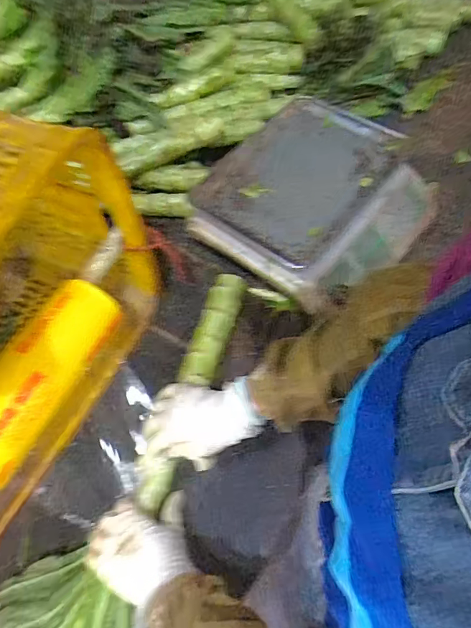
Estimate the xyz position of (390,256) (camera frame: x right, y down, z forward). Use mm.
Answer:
(249, -92, 709)

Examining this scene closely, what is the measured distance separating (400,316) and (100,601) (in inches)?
17.55

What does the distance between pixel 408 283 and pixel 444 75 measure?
2.437ft

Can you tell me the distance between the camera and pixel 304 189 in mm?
689

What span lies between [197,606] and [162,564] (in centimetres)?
7.0

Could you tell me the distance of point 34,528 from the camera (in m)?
0.58

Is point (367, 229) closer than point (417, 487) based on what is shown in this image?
No

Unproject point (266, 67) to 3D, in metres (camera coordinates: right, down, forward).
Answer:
(0.067, -0.542, 0.962)

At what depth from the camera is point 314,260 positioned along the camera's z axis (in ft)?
2.11

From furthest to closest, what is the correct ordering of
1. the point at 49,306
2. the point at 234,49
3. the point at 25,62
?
the point at 234,49
the point at 25,62
the point at 49,306

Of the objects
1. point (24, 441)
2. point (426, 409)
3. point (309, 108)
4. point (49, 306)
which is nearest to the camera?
point (426, 409)

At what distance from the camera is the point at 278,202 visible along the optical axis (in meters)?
0.69

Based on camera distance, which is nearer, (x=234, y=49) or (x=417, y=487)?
(x=417, y=487)

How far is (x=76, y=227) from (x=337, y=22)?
0.69 m

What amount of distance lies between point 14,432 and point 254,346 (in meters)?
0.35

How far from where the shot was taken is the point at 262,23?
99.8 cm

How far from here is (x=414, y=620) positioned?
23.4 centimetres

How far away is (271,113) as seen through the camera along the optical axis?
91.4 centimetres

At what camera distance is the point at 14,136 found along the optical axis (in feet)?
1.51

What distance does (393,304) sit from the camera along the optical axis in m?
0.43

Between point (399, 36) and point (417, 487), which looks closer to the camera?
point (417, 487)

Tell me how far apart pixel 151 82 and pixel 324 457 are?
790mm

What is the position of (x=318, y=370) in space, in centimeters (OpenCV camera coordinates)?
(9.3, 6.4, 49.9)
